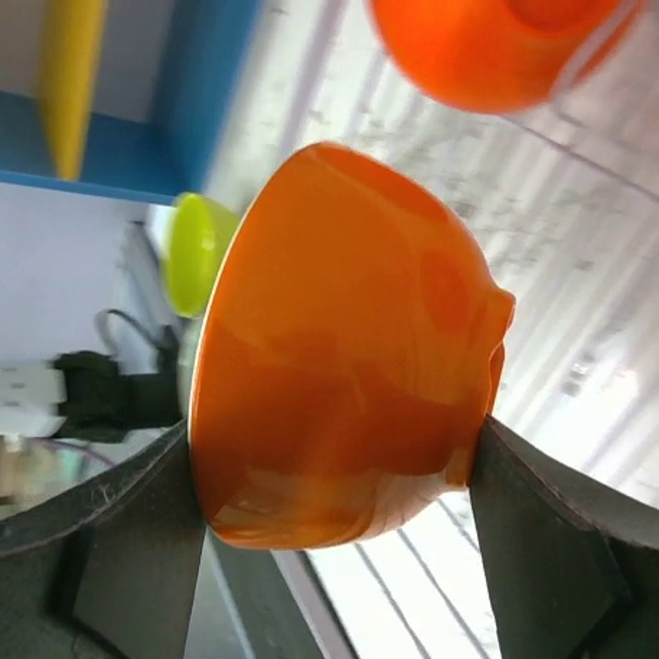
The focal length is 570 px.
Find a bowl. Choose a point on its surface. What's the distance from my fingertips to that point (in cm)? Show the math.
Where the fingertips would meet: at (340, 426), depth ≈ 14.9 cm
Bowl: at (352, 352), depth ≈ 11.3 cm
Ahead = object depth - fingertip depth = 11.3 - 14.9 = -3.6 cm
Right of the fingertips ≈ 0.3 cm
Down from the fingertips ≈ -2.0 cm
Straight-line distance = √(ahead² + right² + down²) = √((-3.6)² + 0.3² + (-2.0)²) = 4.1 cm
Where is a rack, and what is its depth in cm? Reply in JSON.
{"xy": [59, 64], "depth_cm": 54.6}
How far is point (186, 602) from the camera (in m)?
0.12
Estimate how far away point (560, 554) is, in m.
0.08
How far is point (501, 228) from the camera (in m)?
0.31
